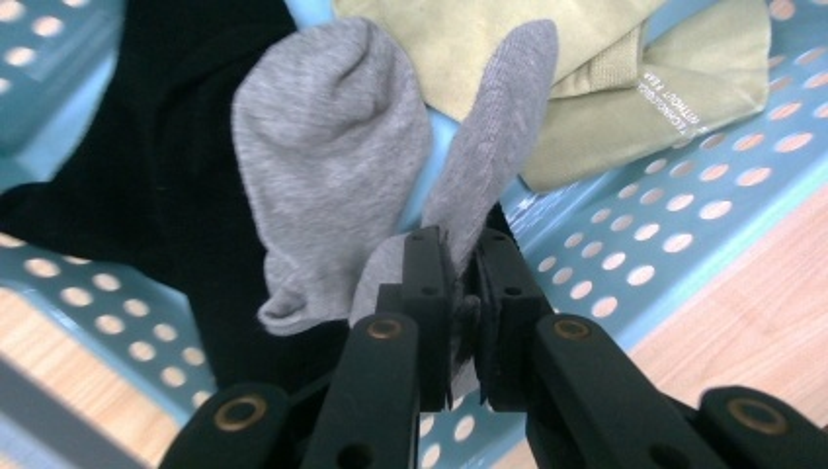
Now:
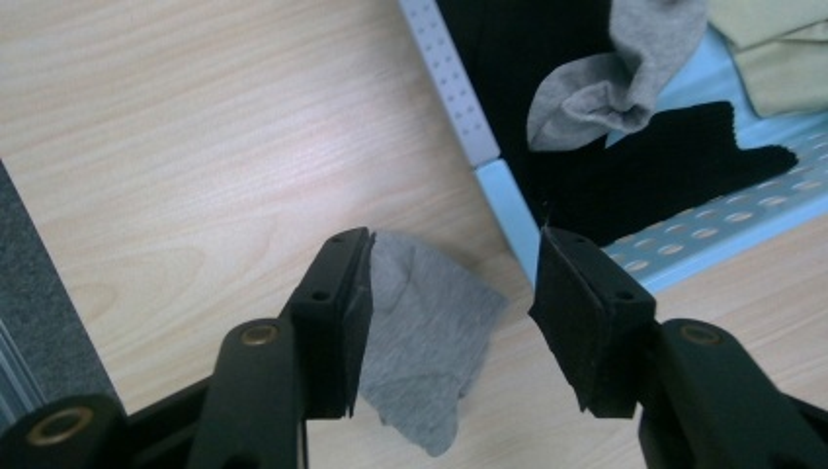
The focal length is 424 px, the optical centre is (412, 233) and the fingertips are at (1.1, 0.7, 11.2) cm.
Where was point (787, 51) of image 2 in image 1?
[550, 114]
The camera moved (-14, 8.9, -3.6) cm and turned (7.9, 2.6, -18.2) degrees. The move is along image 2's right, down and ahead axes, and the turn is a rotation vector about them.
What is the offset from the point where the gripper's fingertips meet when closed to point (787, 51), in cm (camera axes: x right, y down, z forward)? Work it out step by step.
Same point in image 1: (550, 114)
Lens distortion: small
Without the rotation = (550, 114) rotated by (-7.9, -2.6, 18.2) degrees = (547, 219)
Parallax in x = 547 - 787 = -240 px
Pixels from centre = 547 - 412 = 135 px
Depth = (focal length * move right - pixels from centre * move ahead) / parallax = (424 * (-14) - 135 * (-3.6)) / (-240) = (-5936 - (-486)) / (-240) = -5450 / (-240) = 22.7 cm
Right of the camera ~ 20.3 cm
Down from the camera ~ -9.8 cm
Offset = (right, down, depth) - fingertips = (20.3, -9.8, 22.7) - (1.1, 0.7, 11.2) = (19.2, -10.5, 11.5) cm
Is that point where the fingertips would close? no
